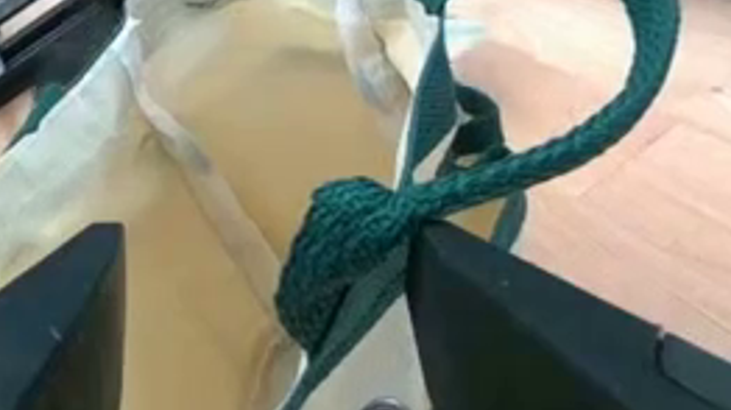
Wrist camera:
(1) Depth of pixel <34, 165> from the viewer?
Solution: Its depth is about 21.7cm.
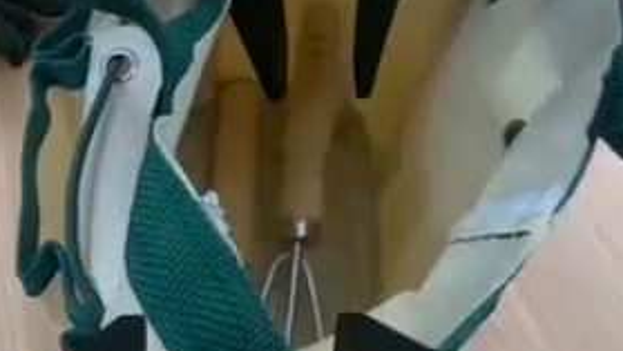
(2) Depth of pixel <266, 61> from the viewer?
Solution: Its depth is about 23.6cm.
